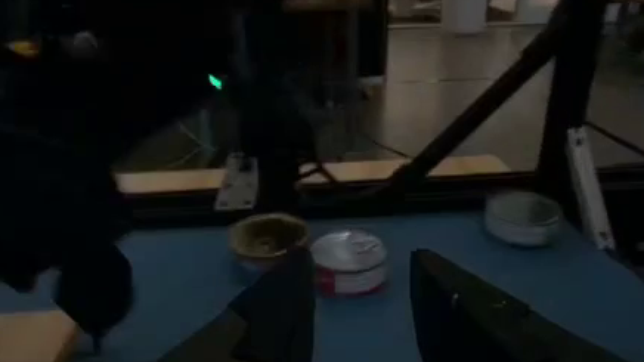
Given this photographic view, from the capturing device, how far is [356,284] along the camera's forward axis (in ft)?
1.53

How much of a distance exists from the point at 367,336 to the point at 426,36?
507.6 centimetres

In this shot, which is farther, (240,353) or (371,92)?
(371,92)

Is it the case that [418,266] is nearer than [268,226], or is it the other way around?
[418,266]

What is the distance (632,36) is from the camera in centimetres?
472.1

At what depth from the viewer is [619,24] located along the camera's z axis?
4.80 metres

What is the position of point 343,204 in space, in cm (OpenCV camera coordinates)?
(2.8, 3.1, 62.0)

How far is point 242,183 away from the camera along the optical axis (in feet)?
2.20

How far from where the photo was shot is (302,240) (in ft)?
1.65

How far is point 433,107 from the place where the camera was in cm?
367.2

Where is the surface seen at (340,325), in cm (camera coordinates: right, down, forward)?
(1.7, 13.2, 43.3)

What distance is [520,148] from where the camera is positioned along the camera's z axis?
114.08 inches

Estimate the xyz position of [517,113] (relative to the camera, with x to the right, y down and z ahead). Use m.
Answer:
(1.443, -0.499, 3.521)

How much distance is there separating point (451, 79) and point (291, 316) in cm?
447.3

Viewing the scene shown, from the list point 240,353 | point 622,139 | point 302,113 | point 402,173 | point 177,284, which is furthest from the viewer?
point 622,139

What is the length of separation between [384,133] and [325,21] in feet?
2.63

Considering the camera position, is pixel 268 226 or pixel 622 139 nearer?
pixel 268 226

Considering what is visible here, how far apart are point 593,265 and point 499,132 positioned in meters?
2.82

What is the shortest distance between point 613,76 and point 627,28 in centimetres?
62.2

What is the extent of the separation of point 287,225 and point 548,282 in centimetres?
27.6

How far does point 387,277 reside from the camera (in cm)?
49.8

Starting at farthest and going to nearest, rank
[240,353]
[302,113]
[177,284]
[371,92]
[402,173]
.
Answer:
[371,92] → [402,173] → [302,113] → [177,284] → [240,353]

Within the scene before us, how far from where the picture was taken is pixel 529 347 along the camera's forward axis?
0.06m
